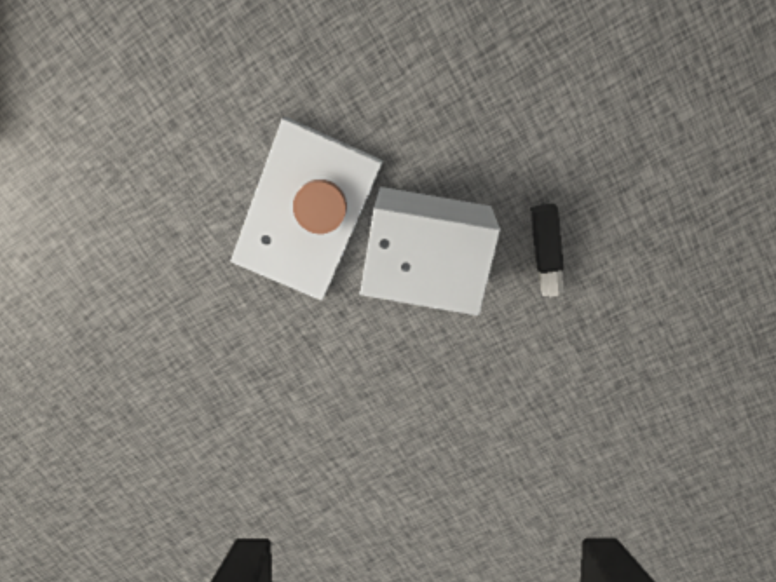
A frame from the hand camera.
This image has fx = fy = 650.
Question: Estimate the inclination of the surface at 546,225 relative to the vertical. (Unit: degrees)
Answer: 88

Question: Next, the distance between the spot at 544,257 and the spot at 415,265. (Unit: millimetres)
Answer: 79

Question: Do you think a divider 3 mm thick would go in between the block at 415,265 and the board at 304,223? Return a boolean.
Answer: True

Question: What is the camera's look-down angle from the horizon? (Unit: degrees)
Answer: 69

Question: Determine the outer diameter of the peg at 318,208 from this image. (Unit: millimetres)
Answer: 29

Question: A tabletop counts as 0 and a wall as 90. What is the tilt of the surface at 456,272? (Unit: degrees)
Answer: 0

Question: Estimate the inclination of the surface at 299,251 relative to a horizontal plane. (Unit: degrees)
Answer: 0

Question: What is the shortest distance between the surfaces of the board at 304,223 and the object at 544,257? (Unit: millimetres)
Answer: 85

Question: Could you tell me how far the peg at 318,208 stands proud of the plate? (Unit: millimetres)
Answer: 8

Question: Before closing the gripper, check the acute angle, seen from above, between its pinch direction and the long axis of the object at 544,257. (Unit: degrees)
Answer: 79

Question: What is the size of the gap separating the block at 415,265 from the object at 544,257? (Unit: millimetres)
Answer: 21

